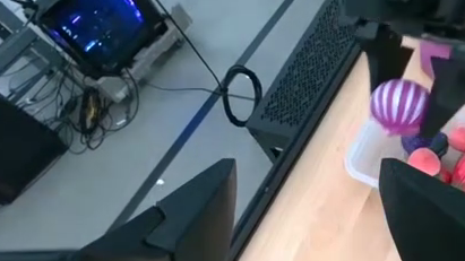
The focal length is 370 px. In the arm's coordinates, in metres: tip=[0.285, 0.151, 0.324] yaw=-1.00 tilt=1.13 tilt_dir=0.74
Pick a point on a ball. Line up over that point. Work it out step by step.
Ball: at (403, 105)
Spot straight below the gripper: below the image
Offset right in the image: about 0.045 m
Offset up in the image: about 0.146 m
Image right, in the arm's axes = (cos(yaw), sin(yaw)) = (cos(-1.00), sin(-1.00)) = (0.540, -0.841)
Image up, in the arm's axes = (-sin(yaw), cos(yaw)) = (0.841, 0.540)
Move = offset right * image right + offset up * image up = 0.045 * (0.540, -0.841) + 0.146 * (0.841, 0.540) = (0.147, 0.041) m
Target = tip + move = (0.285, 0.151) + (0.147, 0.041) = (0.432, 0.192) m
Length of the move = sqrt(0.147^2 + 0.041^2) = 0.153 m
Already lined up (within 0.02 m)? 0.153 >= 0.02, so no
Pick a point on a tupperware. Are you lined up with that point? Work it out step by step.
Tupperware: at (366, 158)
Spot straight below the gripper: below the image
Offset right in the image: about -0.002 m
Offset up in the image: about 0.210 m
Image right, in the arm's axes = (cos(yaw), sin(yaw)) = (cos(-1.00), sin(-1.00)) = (0.540, -0.841)
Image up, in the arm's axes = (-sin(yaw), cos(yaw)) = (0.841, 0.540)
Move = offset right * image right + offset up * image up = -0.002 * (0.540, -0.841) + 0.210 * (0.841, 0.540) = (0.176, 0.115) m
Target = tip + move = (0.285, 0.151) + (0.176, 0.115) = (0.461, 0.266) m
Length of the move = sqrt(0.176^2 + 0.115^2) = 0.210 m
Lined up (within 0.02 m)? 0.210 >= 0.02, so no
